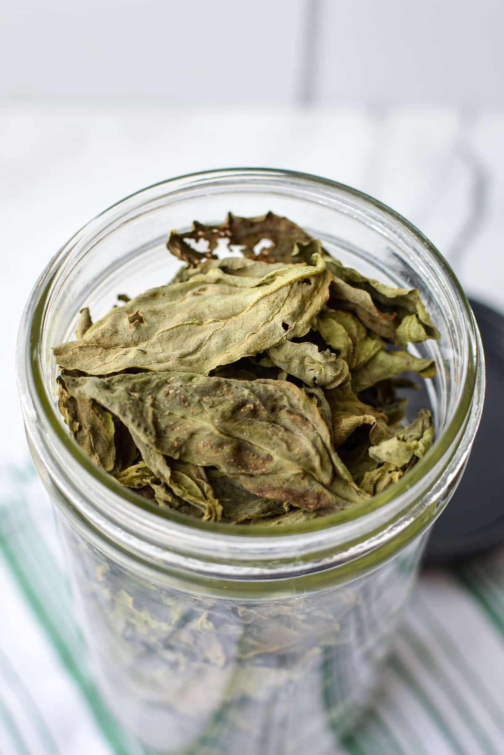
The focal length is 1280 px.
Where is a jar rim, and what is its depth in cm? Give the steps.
Location: (221, 534)
Edges: (17, 364), (463, 458)
Size in the image = √((463 - 17)² + (458 - 364)²) = 456 px
Actual size ≈ 7.9 cm
Depth = focal length · actual size / size in the image = 1280 · 7.9 / 456 = 22.2 cm
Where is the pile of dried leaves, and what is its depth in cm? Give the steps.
Location: (250, 378)
Edges: (60, 390), (434, 369)
Size in the image = √((434 - 60)² + (390 - 369)²) = 375 px
Actual size ≈ 6.8 cm
Depth = focal length · actual size / size in the image = 1280 · 6.8 / 375 = 23.2 cm
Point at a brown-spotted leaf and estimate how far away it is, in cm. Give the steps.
Location: (230, 433)
Edges: (67, 379), (364, 494)
Size in the image = √((364 - 67)² + (494 - 379)²) = 318 px
Actual size ≈ 5.5 cm
Depth = focal length · actual size / size in the image = 1280 · 5.5 / 318 = 22.1 cm
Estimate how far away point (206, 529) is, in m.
0.209
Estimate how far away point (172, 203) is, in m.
0.271
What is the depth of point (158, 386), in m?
0.225
